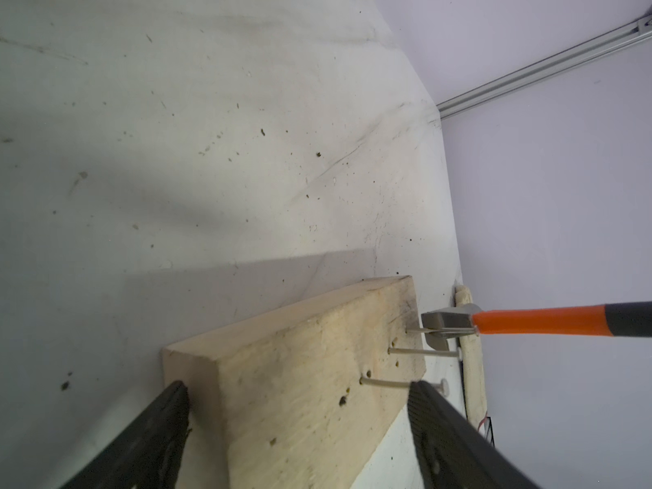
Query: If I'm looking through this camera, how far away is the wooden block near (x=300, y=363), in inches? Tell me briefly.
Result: Along the camera's viewing axis, the wooden block near (x=300, y=363) is 5 in out.
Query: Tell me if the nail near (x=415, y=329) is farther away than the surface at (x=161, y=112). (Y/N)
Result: Y
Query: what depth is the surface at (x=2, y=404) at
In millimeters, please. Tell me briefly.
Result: From where the picture was taken, the surface at (x=2, y=404) is about 71 mm away.
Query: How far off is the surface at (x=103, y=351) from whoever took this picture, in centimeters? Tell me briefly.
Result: Seen from the camera, the surface at (x=103, y=351) lies at a depth of 9 cm.
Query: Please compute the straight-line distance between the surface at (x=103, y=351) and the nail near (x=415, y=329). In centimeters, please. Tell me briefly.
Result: The straight-line distance between the surface at (x=103, y=351) and the nail near (x=415, y=329) is 21 cm.
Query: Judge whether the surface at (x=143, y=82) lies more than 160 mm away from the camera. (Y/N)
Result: N
